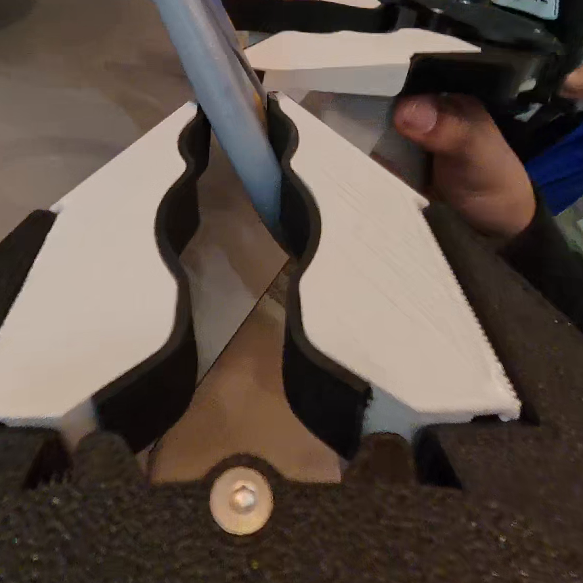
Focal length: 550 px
(1) What's the front-to-back distance from the spot at [77, 521] to the spot at [422, 351], relative to the camera? Reply in plain English.
Solution: 21 millimetres farther.
(2) Estimate the real-world distance between the spot at [77, 521] and the spot at [141, 397]. Reply in plain English.
Solution: That's roughly 18 millimetres.
(3) is the spot at [469, 372] further away than 200 millimetres from cam
(Y/N)
Solution: N
(4) What's the distance to the spot at [162, 193] from the camera position? Reply in plain English.
Solution: I'd estimate 94 millimetres.
(5) What's the depth to the spot at [101, 124]? Reply in plain English.
Solution: 182 millimetres, roughly.
(6) Is the spot at [141, 397] in excess of 34 millimetres from the lens? (Y/N)
Solution: Y
(7) Based on this photo, what's the distance between the spot at [422, 351] and the spot at [469, 372]? Reply in plain English.
Solution: They're about 6 millimetres apart.
